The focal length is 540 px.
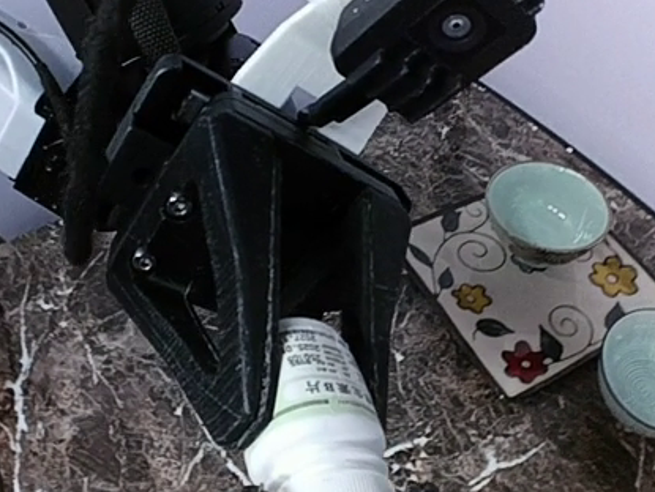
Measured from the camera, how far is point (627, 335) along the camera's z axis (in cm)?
38.4

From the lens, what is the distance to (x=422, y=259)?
501mm

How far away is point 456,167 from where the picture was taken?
2.009ft

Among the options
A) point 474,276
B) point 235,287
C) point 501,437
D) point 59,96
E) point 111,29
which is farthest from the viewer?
point 474,276

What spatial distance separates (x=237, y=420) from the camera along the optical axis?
10.3 cm

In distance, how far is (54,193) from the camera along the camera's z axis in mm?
245

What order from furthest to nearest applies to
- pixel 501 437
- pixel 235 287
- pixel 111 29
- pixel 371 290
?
pixel 501 437, pixel 371 290, pixel 235 287, pixel 111 29

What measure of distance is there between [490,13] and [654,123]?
1.710 ft

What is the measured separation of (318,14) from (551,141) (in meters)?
0.574

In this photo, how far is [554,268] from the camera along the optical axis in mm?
486

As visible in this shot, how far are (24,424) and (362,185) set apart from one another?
0.411 meters

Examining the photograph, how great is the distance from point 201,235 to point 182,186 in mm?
16

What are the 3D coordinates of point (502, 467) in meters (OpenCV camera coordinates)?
(0.131, 0.167, 0.369)

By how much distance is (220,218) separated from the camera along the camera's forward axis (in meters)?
0.123

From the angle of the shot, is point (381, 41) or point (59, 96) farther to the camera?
point (59, 96)

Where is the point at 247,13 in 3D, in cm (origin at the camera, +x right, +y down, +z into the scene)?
(-9.8, -28.0, 60.6)

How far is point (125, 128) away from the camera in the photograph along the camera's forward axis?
150mm

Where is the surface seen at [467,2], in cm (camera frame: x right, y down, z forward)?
(3.4, -6.0, 12.0)

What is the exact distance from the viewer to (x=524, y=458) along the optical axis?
1.220 ft

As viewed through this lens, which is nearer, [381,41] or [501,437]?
[381,41]

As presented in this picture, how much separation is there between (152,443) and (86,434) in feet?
0.203

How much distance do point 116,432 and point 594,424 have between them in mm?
389

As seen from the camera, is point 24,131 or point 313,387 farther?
point 24,131
